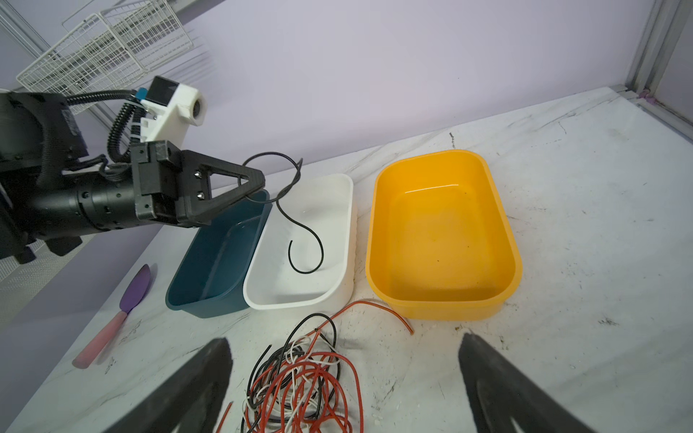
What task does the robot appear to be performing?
Sorting cables by colour
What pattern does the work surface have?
White marble-like veining
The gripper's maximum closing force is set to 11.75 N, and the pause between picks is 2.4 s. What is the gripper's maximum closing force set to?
11.75 N
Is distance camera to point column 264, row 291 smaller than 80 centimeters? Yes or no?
Yes.
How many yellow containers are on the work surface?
One
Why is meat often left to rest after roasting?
Resting allows the juices to redistribute, so that less liquid is lost when the meat is carved.
